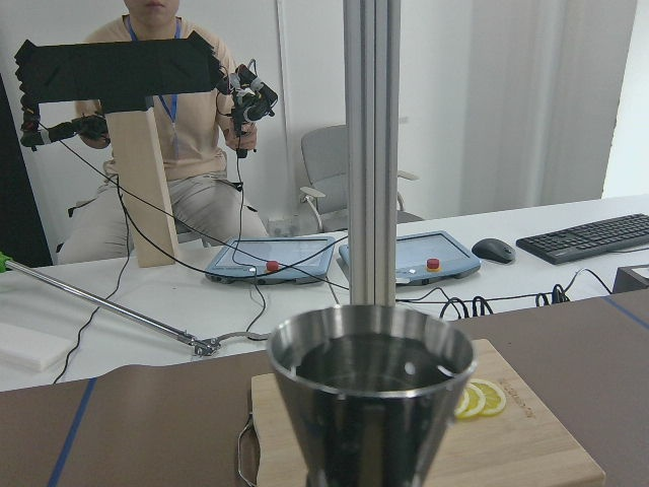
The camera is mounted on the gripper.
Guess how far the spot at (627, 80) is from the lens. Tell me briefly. From the viewpoint of this photo, the spot at (627, 80) is 2017 mm away.
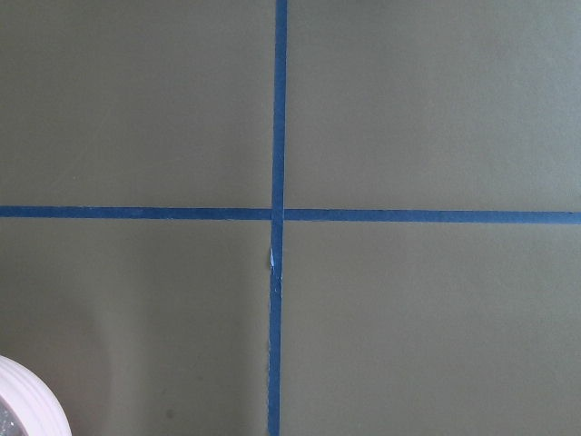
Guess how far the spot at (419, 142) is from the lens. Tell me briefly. From the viewpoint of this photo, the spot at (419, 142) is 362 mm away.
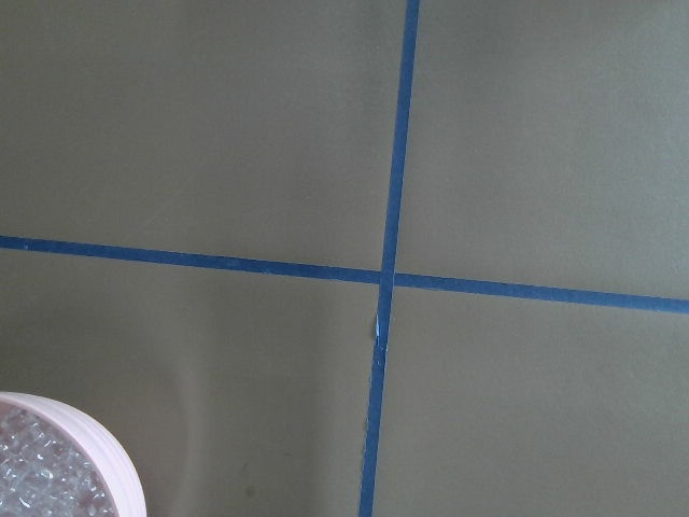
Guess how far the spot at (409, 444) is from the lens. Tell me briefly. From the viewpoint of this photo, the spot at (409, 444) is 373 mm away.
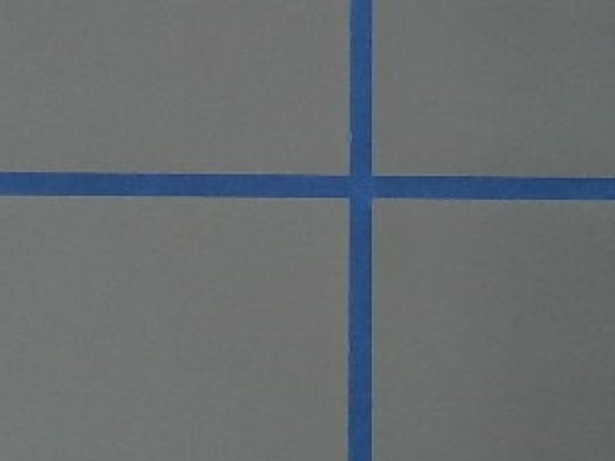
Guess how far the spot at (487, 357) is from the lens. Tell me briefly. From the viewpoint of this photo, the spot at (487, 357) is 401 mm away.
